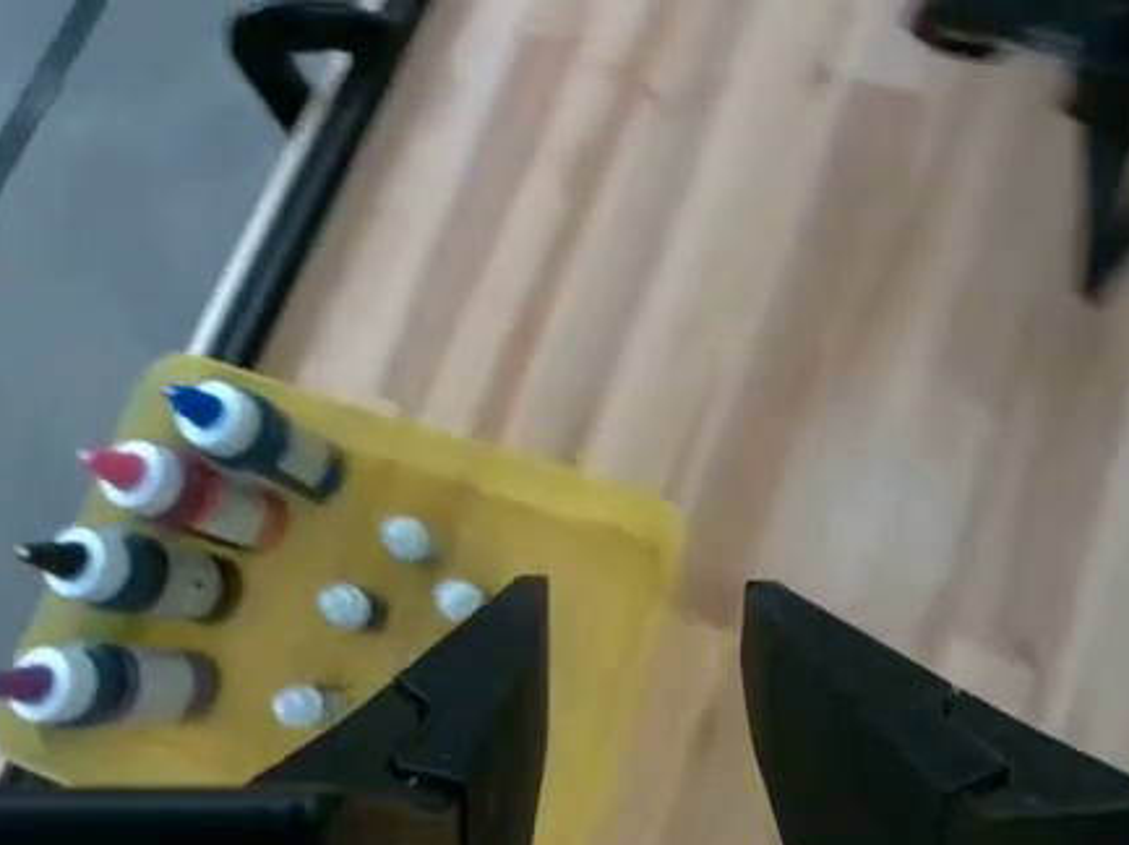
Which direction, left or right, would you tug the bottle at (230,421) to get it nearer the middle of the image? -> right
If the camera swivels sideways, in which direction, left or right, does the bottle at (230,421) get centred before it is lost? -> left
